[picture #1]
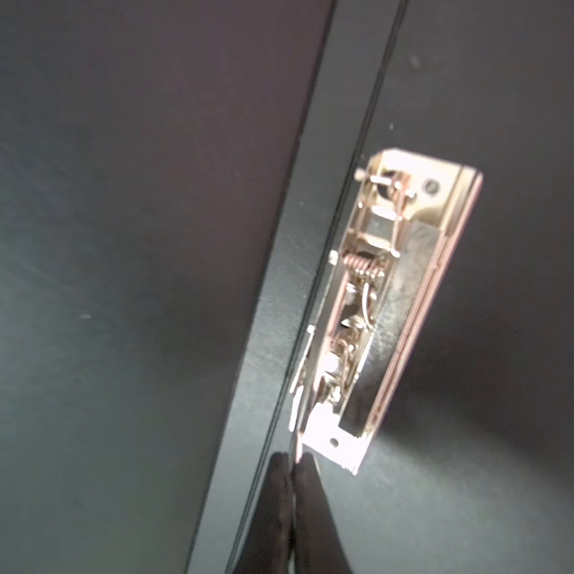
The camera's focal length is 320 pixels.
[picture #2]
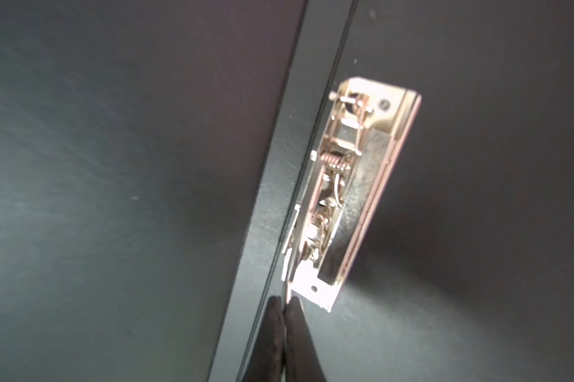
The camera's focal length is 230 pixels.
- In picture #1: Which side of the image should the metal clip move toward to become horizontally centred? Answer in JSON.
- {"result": "left"}
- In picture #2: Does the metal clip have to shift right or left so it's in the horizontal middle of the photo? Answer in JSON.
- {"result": "left"}
